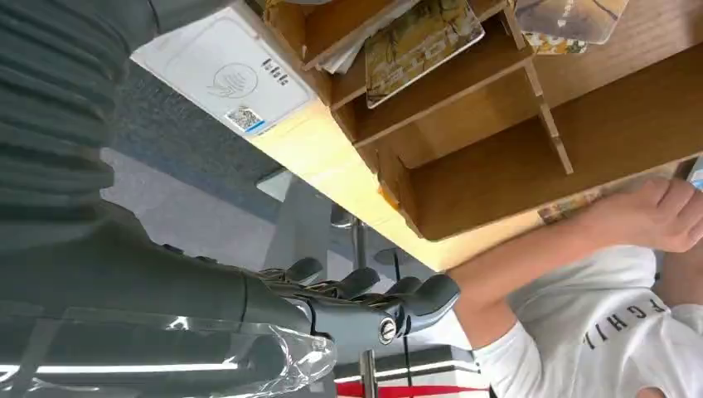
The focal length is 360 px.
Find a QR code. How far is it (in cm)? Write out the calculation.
Pixel: (242, 116)
Edge pixels: (234, 109), (256, 128)
Apparent size = √((256 − 234)² + (128 − 109)²) = 29 px
Real size ≈ 2.3 cm
Depth = focal length × real size ÷ apparent size = 360 × 2.3 ÷ 29 = 28.6 cm
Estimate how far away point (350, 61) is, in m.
0.20
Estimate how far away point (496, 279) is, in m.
0.57
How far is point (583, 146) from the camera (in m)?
0.21
